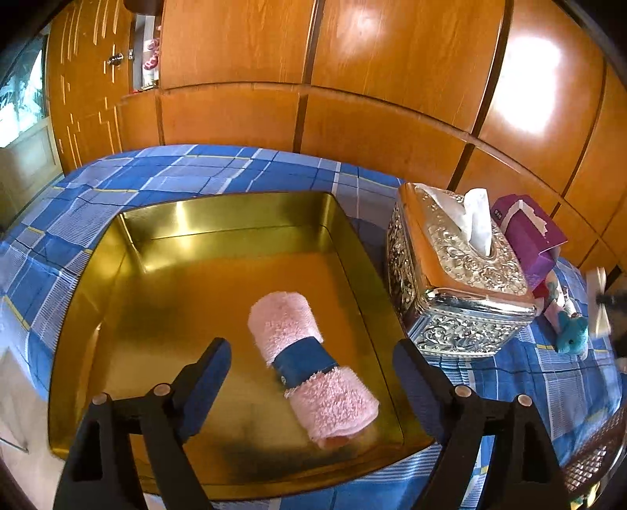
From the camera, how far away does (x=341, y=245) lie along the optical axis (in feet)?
0.870

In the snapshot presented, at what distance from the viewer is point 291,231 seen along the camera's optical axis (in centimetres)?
30.1

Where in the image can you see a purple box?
[529, 235]

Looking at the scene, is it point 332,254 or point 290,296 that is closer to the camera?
point 290,296

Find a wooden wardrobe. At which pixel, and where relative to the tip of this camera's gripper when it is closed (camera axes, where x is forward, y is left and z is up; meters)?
[353, 79], offset (0.232, -0.084, 0.426)

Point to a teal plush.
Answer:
[572,334]

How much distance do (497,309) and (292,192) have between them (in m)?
0.240

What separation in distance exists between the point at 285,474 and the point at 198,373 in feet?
0.392

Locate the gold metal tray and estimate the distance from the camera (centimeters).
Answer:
(165, 243), 26.4 centimeters

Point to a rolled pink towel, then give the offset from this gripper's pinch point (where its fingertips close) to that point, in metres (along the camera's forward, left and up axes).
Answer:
(310,365), offset (0.023, 0.001, -0.026)

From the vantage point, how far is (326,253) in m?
0.283

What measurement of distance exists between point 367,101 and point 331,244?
1.148ft

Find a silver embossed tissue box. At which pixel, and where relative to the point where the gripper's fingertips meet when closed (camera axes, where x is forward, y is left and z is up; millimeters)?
(455, 275), offset (15, -99, 34)

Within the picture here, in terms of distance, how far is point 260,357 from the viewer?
19.0cm

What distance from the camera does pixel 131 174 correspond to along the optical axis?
384 millimetres

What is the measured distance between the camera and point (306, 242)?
292mm

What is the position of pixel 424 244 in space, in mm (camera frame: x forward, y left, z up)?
(171, -87, 23)

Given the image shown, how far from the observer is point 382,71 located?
1.112 ft

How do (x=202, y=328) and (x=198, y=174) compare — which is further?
(x=198, y=174)

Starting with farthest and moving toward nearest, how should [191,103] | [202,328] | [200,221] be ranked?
[191,103], [200,221], [202,328]

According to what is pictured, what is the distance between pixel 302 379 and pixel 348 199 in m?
0.299

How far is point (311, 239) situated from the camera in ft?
0.973

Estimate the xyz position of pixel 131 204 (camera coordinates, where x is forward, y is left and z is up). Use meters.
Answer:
(0.313, 0.306, 0.117)
